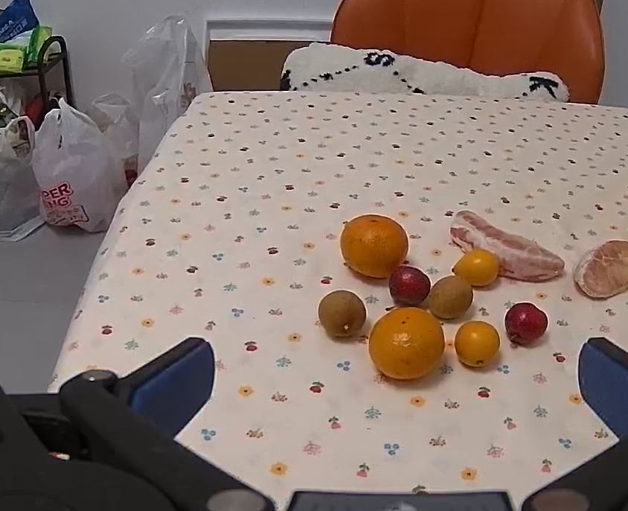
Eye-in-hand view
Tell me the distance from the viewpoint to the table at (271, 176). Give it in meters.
0.460
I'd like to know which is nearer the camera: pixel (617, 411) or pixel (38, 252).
pixel (617, 411)
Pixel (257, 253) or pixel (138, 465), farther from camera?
pixel (257, 253)
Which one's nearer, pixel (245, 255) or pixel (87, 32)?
pixel (245, 255)
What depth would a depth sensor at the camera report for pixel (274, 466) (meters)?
0.248
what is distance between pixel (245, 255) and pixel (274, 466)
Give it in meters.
0.163
